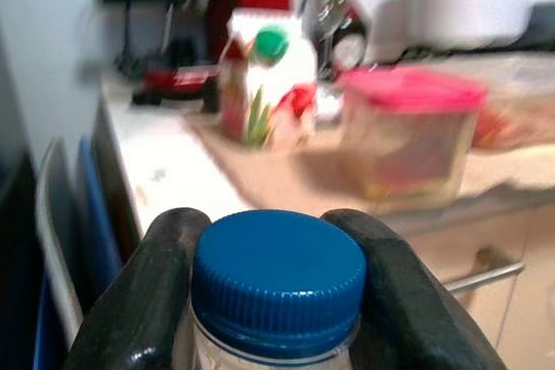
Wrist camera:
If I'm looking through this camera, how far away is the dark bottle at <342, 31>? The depth is 726 mm.
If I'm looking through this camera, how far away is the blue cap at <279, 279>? The depth is 65 mm.
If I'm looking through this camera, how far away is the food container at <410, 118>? The depth is 232 mm.
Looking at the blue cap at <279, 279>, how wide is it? Maybe 28 mm.
